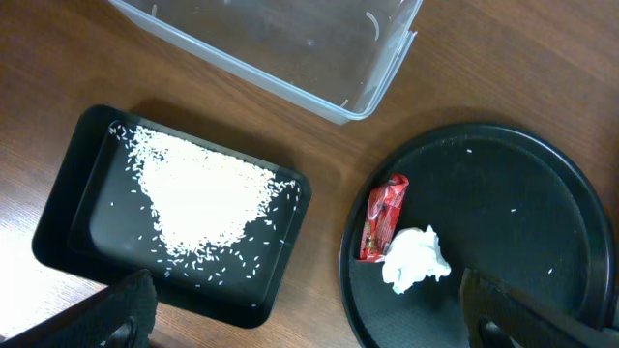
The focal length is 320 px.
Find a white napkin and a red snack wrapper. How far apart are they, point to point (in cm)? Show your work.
White napkin: pixel (416, 261), depth ≈ 37.2 cm
Red snack wrapper: pixel (381, 217), depth ≈ 37.4 cm
Offset in the image plane ≈ 6.6 cm
Depth offset = 37.4 − 37.2 = 0.2 cm
Distance = √(offset in the image plane² + depth offset²) = √(6.6² + 0.2²) = 6.6 cm
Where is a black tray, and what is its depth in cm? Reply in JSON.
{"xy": [87, 245], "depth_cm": 37.2}
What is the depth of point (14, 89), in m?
0.373
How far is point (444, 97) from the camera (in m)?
0.417
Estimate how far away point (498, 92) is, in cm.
42.4
